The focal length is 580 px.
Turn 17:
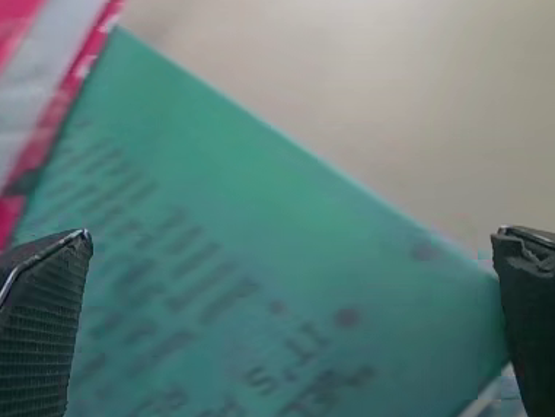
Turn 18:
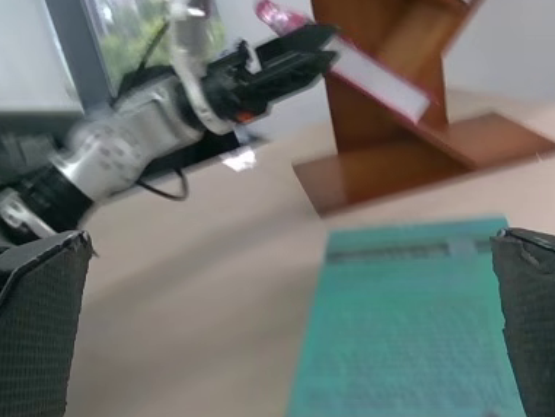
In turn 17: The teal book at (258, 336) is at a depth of 0.108 m.
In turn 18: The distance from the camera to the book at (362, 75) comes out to 0.504 m.
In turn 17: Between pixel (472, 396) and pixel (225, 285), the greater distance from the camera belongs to pixel (225, 285).
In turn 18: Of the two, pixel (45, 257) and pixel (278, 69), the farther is pixel (278, 69).
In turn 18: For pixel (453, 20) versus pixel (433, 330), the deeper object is pixel (453, 20).
